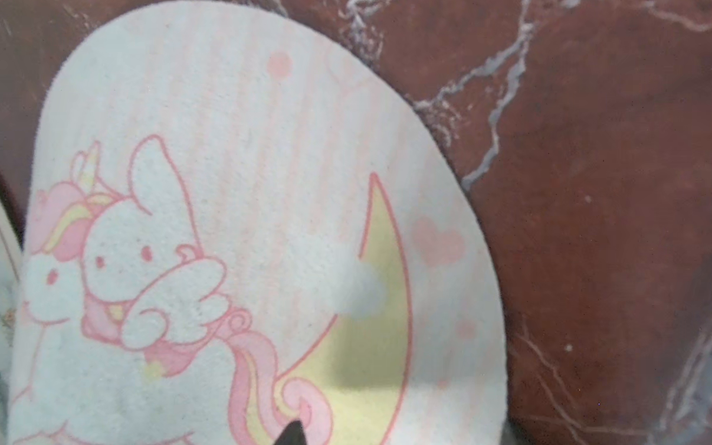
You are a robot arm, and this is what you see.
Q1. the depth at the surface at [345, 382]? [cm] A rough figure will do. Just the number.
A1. 11

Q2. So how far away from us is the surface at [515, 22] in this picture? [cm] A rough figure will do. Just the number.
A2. 8

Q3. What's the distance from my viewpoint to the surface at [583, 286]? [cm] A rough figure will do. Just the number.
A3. 8

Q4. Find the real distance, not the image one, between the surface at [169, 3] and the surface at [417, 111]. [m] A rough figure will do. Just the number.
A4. 0.08

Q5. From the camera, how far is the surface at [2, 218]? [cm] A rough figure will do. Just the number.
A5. 17

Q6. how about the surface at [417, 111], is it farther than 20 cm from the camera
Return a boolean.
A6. False

